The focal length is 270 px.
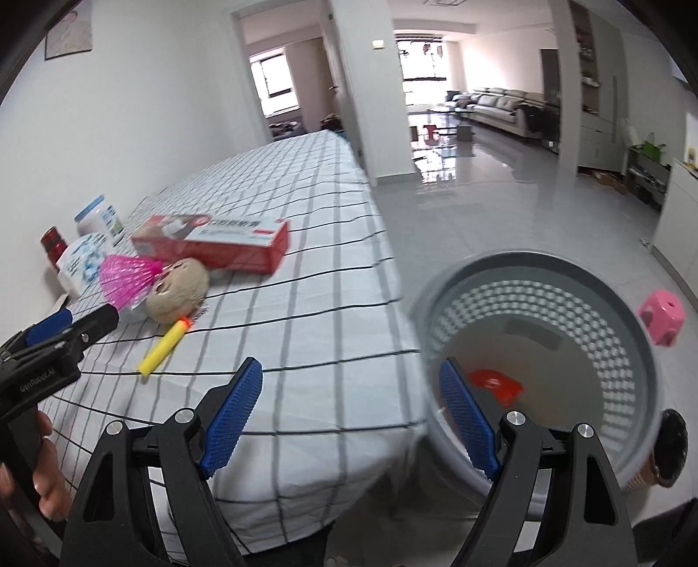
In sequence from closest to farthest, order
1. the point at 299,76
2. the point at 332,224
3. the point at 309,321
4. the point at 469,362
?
the point at 309,321 → the point at 332,224 → the point at 469,362 → the point at 299,76

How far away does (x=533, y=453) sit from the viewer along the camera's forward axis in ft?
0.172

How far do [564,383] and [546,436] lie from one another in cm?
30.7

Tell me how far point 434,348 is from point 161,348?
0.877 ft

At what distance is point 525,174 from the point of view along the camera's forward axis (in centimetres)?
214.0

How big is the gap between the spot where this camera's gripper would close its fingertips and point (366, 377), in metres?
0.034

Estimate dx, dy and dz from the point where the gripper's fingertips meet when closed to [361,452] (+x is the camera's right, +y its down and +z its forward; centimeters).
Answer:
(0.5, 4.9, 0.2)

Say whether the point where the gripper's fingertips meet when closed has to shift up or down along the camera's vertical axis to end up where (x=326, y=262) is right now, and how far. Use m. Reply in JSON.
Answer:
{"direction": "up", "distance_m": 0.069}

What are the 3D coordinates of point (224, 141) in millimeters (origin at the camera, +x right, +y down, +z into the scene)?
(-1002, -1241, 1702)

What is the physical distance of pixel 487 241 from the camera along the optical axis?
1.434 m

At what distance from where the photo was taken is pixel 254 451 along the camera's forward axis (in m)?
0.133

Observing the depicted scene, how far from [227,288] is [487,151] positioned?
3685 millimetres

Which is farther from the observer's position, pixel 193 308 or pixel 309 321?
pixel 193 308

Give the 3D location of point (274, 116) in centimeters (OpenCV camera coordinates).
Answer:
(-163.0, -392.2, 468.0)

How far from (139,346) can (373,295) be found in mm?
248

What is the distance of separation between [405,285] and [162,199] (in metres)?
1.138

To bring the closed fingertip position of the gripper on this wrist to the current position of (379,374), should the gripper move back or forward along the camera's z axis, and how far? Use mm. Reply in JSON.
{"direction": "forward", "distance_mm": 31}

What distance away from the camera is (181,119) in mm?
1100

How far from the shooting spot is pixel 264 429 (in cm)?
14.3

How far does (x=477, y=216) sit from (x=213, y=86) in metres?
2.268

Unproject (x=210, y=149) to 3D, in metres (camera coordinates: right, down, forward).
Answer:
(-0.982, -1.043, 1.494)

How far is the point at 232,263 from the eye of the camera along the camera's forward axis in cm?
25.5

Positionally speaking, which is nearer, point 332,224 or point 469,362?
point 332,224

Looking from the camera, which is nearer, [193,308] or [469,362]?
[193,308]

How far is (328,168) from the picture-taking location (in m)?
0.474

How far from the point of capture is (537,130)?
9.068 feet

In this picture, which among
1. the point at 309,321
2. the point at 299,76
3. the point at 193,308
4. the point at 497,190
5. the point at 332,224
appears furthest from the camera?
the point at 299,76
